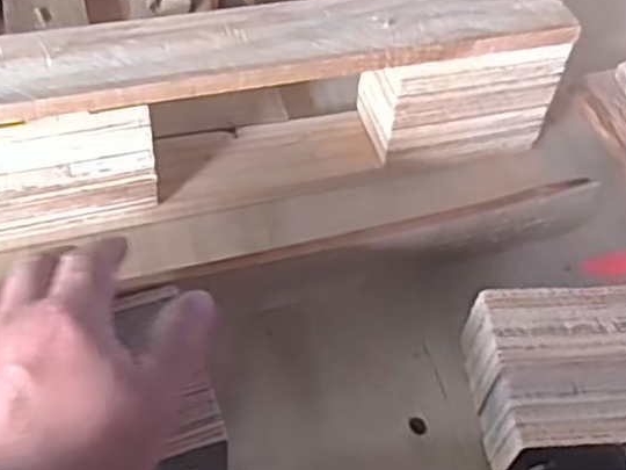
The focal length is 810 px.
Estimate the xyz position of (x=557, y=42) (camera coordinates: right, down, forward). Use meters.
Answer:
(0.157, -0.124, 0.512)

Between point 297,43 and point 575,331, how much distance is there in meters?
0.224

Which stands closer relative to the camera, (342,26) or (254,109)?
(342,26)

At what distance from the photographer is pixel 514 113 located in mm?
557

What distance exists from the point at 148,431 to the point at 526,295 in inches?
8.79

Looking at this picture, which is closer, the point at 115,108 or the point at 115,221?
the point at 115,108

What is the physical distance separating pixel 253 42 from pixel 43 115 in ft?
0.413

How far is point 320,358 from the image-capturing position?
1.574 ft

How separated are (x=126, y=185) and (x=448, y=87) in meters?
0.212

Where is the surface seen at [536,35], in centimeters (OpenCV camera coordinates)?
(14.1, -12.6, 50.2)

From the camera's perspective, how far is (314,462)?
0.449 metres

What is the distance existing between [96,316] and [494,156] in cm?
33.8

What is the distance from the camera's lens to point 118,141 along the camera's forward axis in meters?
0.465

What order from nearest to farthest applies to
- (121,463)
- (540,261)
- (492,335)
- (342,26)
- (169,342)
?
(121,463) → (169,342) → (492,335) → (342,26) → (540,261)

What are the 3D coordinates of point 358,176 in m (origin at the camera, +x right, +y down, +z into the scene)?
(0.032, -0.041, 0.557)

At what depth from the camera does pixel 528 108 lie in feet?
1.822

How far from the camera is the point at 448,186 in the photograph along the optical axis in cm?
57.0

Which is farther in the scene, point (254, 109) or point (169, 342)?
point (254, 109)

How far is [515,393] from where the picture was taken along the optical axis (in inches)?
16.36

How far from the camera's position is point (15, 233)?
1.629ft

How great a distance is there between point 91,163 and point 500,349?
0.254m

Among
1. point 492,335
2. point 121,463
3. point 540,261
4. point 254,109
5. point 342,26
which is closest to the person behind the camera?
point 121,463

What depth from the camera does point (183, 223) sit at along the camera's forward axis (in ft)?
1.741
